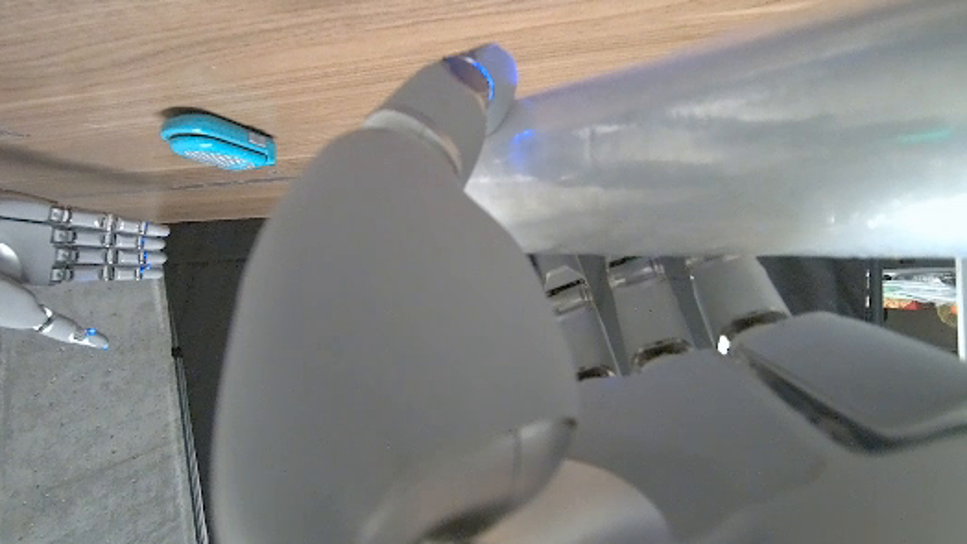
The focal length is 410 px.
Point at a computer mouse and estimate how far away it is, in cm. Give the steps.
Location: (218, 142)
Endpoints: (211, 164), (226, 120)
Span in pixels = √((226 - 211)² + (164 - 120)²) = 46 px
Real span ≈ 4.0 cm
Depth = focal length × real span / span in pixels = 410 × 4.0 / 46 = 35.7 cm
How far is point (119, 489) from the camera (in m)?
0.961
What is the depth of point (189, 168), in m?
0.507
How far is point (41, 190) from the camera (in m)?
0.607
